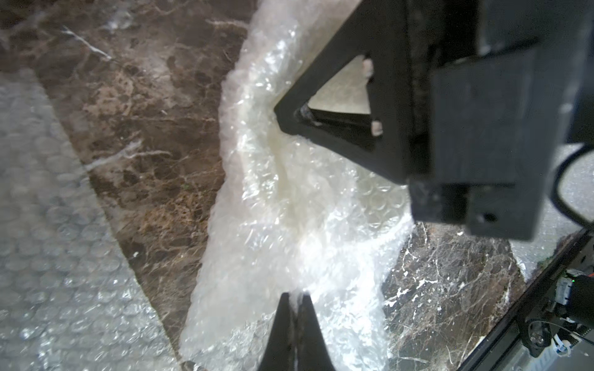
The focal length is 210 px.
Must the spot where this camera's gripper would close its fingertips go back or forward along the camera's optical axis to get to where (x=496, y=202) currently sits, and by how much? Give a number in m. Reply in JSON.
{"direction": "back", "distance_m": 0.046}

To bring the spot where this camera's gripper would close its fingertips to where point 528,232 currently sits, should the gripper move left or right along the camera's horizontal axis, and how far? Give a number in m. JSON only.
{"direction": "right", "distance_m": 0.056}

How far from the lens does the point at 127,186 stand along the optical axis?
0.438 ft

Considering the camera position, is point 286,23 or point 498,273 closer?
point 286,23

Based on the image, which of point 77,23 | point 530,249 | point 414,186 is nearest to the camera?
point 414,186

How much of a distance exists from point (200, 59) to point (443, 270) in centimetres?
30.2

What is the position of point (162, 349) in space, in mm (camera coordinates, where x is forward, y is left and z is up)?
(143, 90, -106)

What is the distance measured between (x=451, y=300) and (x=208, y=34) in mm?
342

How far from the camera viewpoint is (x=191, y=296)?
0.489 ft

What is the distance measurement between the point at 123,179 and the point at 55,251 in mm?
51

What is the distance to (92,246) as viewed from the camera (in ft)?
0.408

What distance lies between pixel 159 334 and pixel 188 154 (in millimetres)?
117

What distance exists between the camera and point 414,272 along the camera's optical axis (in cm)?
21.8

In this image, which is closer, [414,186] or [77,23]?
[414,186]

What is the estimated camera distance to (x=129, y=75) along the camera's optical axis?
0.428 ft

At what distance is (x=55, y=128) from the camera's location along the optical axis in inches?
4.58

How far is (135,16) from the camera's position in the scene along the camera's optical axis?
0.130m

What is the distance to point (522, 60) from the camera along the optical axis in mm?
35

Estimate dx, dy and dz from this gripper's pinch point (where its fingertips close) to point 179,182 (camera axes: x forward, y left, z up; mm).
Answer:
(48, 78, 52)

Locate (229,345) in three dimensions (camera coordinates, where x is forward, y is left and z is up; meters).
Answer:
(0.157, 0.048, -0.113)

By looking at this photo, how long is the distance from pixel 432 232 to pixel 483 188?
0.209m

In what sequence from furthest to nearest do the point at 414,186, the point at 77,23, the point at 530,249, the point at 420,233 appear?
the point at 530,249
the point at 420,233
the point at 77,23
the point at 414,186

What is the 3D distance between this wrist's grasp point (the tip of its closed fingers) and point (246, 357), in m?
0.106

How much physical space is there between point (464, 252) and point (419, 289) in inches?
2.98

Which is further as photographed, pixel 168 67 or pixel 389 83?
pixel 168 67

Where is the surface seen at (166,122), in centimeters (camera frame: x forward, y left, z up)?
(13.8, 8.5, 3.9)

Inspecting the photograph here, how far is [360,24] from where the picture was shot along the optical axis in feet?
0.213
